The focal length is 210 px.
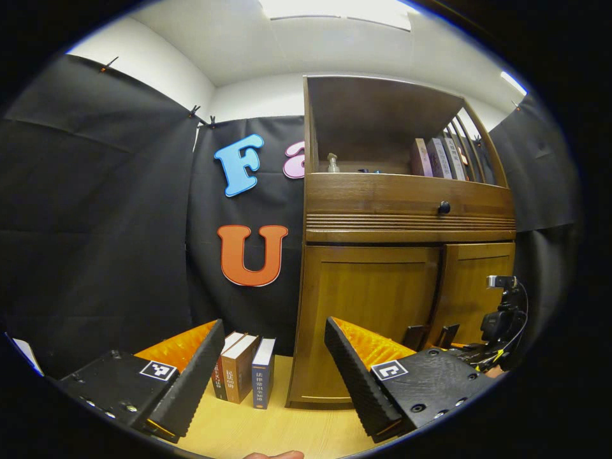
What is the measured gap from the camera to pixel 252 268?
88.4 centimetres

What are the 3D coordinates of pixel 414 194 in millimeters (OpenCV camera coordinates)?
(224, -80, 373)

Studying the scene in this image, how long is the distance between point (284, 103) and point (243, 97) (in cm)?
48.0

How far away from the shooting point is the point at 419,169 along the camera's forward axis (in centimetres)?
65.2

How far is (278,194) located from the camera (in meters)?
0.930

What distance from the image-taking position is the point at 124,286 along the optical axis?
0.487 metres

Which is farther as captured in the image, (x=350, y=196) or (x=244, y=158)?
(x=244, y=158)

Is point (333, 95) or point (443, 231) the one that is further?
point (333, 95)

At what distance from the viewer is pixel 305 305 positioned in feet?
1.235

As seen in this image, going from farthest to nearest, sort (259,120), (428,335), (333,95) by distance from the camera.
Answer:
(259,120), (333,95), (428,335)

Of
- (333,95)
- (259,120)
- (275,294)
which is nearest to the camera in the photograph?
(333,95)

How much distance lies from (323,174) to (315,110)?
1.565 ft

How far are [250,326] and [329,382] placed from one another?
1.991 ft

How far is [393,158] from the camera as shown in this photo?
2.614ft

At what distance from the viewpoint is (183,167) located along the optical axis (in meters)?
0.804

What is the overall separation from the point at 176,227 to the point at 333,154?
0.758 metres

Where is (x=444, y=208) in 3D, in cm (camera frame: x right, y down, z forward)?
(28.5, -4.9, 34.7)

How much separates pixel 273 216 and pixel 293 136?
0.521m

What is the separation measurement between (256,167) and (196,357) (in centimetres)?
99.3

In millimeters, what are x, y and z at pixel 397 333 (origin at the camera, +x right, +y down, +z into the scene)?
(205, 250, 355)

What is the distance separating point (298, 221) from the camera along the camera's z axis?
90.7 centimetres

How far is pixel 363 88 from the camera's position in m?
0.530
